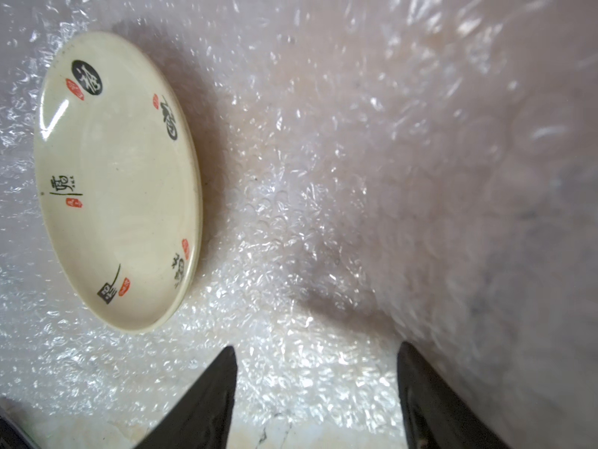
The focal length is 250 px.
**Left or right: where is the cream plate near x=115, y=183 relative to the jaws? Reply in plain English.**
To reach the cream plate near x=115, y=183, the hand has to go left.

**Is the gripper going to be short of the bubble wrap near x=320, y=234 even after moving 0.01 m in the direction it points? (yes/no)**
Yes.

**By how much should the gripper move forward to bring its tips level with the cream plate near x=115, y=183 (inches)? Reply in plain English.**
The cream plate near x=115, y=183 lies ahead of the gripper tips, along the gripper axis, by 4 in.

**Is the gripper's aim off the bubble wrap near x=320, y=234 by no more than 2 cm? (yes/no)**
No.

